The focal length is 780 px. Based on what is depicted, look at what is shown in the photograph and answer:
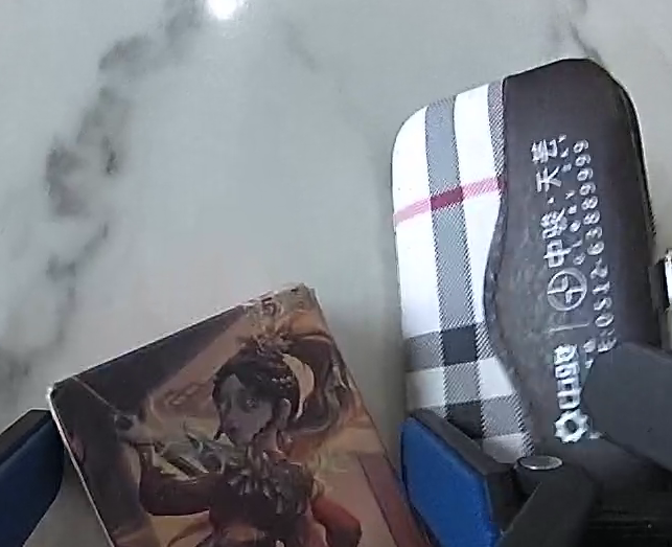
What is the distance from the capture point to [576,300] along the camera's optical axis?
0.498 feet

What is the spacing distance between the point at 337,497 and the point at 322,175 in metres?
0.083

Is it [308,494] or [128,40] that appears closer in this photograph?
[308,494]

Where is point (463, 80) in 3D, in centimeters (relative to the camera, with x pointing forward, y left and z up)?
(21.1, -3.6, 5.3)

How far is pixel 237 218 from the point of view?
0.596 ft

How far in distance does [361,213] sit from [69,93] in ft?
0.253

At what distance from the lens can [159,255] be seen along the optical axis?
0.174 metres

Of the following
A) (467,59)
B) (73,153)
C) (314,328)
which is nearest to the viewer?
(314,328)

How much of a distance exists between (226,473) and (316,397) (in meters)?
0.021

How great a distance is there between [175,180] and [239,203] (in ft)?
0.053

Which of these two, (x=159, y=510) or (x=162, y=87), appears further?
(x=162, y=87)

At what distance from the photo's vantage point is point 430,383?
172mm

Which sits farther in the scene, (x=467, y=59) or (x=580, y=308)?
(x=467, y=59)

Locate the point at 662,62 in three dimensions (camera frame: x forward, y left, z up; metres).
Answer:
(0.239, -0.111, 0.069)

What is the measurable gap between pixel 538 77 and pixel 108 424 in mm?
115

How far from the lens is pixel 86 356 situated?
16.3cm

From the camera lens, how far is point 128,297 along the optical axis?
169mm

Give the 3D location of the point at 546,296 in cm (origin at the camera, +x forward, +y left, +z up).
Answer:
(15.6, -4.3, -0.5)

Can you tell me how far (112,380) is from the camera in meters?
0.138

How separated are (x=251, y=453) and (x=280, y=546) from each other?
0.057 feet

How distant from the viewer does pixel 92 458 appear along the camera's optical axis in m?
0.127

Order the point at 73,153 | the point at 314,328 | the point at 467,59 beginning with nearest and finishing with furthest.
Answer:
the point at 314,328 < the point at 73,153 < the point at 467,59

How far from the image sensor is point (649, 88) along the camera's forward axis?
0.767 feet
